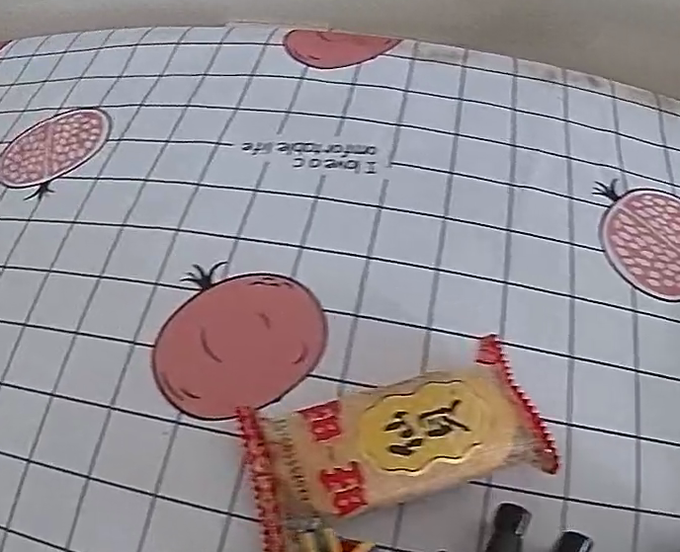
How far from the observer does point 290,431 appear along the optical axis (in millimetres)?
192

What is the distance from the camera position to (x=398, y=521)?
7.71 inches

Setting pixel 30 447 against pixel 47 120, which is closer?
pixel 30 447

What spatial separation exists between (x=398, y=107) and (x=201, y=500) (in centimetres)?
22.1

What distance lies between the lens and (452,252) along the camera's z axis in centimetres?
26.1

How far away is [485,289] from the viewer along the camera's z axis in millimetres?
250

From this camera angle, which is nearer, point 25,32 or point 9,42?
point 9,42

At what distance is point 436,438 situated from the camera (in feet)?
0.61

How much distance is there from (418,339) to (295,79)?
177 millimetres

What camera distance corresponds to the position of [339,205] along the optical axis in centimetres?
27.8

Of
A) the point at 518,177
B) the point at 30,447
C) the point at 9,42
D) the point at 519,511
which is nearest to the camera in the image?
the point at 519,511

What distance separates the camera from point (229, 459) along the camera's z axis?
0.693ft

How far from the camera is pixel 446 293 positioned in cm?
24.9

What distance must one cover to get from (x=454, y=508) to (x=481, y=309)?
3.29 inches

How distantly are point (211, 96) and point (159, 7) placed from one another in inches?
7.11

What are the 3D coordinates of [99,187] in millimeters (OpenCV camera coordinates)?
(-123, -50, 295)

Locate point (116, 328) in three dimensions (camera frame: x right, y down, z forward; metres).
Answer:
(-0.095, 0.020, 0.246)

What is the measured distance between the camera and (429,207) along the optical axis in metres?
0.28

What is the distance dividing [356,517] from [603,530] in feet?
0.30

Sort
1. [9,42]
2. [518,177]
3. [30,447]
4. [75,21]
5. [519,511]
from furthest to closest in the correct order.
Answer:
1. [75,21]
2. [9,42]
3. [518,177]
4. [30,447]
5. [519,511]

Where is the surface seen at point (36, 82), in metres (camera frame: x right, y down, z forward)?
(-0.202, -0.139, 0.360)

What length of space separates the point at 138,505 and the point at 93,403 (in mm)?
48
